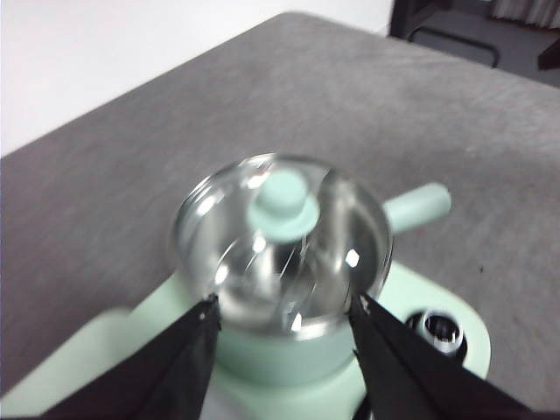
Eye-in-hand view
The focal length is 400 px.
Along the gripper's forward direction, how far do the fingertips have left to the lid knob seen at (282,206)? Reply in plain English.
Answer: Measured along the approach axis, the fingertips are short of the lid knob seen at (282,206) by 0.140m.
